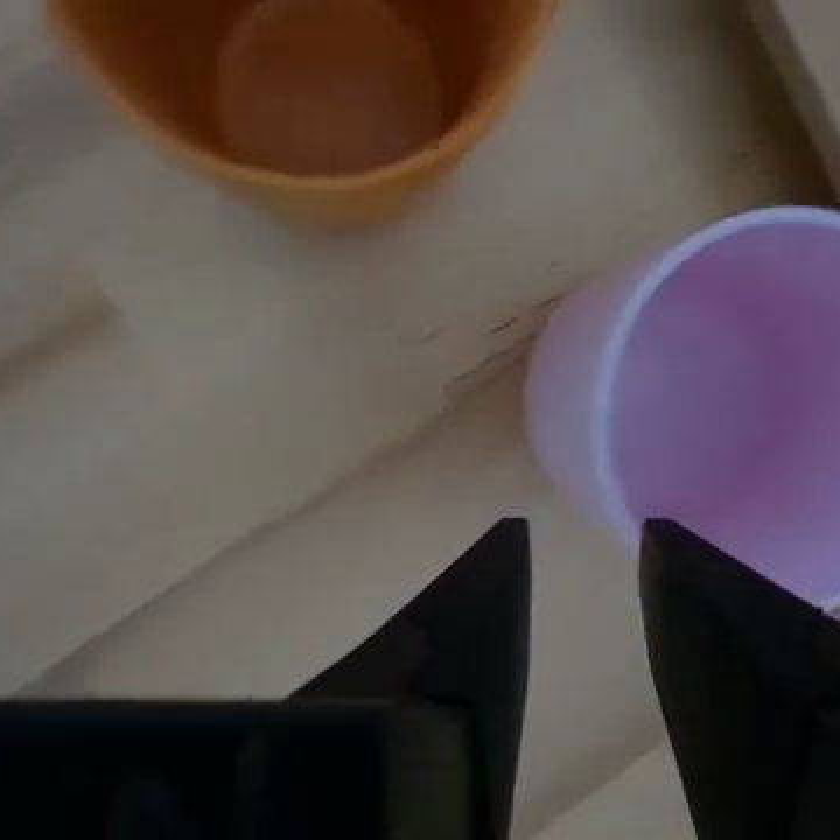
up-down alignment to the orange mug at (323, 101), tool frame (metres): 0.070 up
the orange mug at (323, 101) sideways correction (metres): 0.068 left
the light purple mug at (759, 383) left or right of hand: right
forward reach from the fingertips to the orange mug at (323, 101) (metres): 0.144
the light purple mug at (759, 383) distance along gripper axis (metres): 0.139
